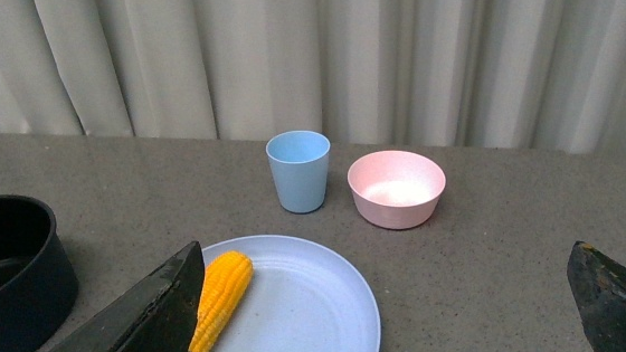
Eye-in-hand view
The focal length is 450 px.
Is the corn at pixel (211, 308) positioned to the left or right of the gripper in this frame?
Left.
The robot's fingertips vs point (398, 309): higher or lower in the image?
Higher.
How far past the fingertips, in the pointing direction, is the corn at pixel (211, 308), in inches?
Around 7.3 inches.
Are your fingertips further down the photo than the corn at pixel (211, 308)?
No.
